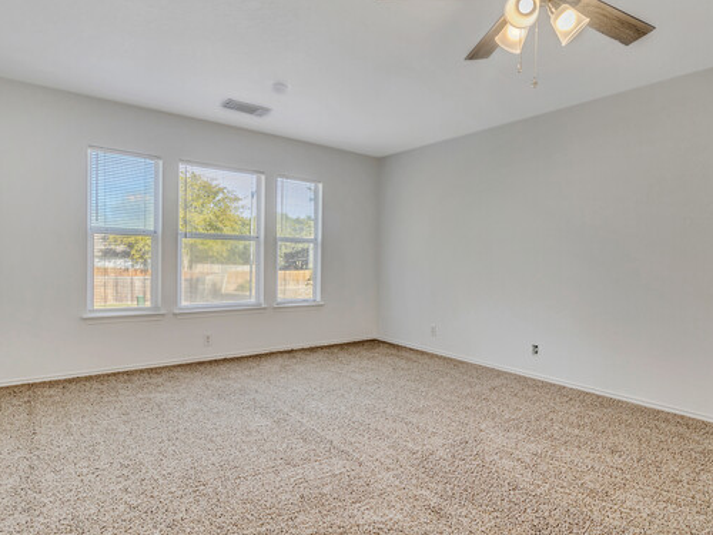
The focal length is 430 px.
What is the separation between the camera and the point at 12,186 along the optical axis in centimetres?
382

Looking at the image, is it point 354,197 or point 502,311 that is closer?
point 502,311

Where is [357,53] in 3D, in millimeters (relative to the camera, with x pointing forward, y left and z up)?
(2977, -16, 1462)

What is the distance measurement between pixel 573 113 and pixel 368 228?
295 cm

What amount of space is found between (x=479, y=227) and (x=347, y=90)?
2.01 metres

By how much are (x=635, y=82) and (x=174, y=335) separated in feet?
15.6

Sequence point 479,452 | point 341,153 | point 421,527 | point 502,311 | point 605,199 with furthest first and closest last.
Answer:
point 341,153
point 502,311
point 605,199
point 479,452
point 421,527

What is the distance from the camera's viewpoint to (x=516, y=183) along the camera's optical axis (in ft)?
13.9

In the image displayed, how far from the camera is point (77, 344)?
13.4ft

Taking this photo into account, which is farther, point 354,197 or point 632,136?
point 354,197

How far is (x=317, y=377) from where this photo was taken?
411cm

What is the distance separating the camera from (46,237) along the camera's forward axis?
3.94 metres

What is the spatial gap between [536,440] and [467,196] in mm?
2839

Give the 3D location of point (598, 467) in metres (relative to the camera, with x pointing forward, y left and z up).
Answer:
(2.27, -1.34, -1.11)

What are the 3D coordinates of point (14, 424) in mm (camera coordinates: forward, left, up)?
(3012, 2221, -1030)

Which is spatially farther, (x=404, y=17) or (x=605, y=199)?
(x=605, y=199)

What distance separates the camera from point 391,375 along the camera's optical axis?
4.15 m

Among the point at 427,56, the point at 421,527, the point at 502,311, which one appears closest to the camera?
the point at 421,527

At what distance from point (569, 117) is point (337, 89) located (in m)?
2.11

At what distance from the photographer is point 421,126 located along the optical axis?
4.52 meters

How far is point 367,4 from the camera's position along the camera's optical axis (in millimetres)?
2423

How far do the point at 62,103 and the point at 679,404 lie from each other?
5629 millimetres

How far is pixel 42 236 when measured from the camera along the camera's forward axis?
12.9ft
